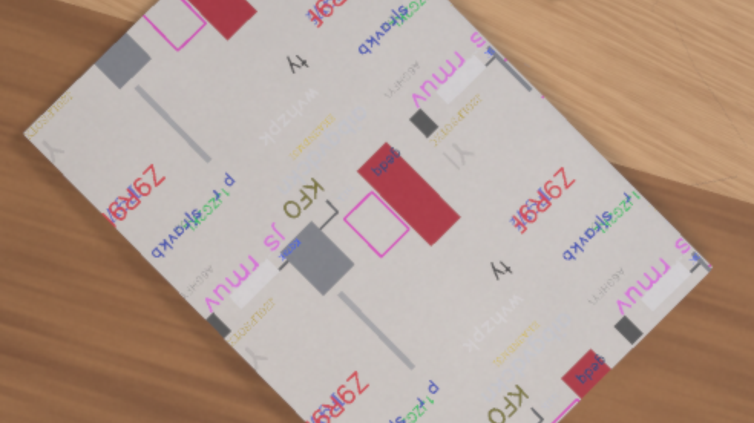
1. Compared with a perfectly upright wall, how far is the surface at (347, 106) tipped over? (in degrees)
90 degrees.
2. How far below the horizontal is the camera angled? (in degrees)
88 degrees.
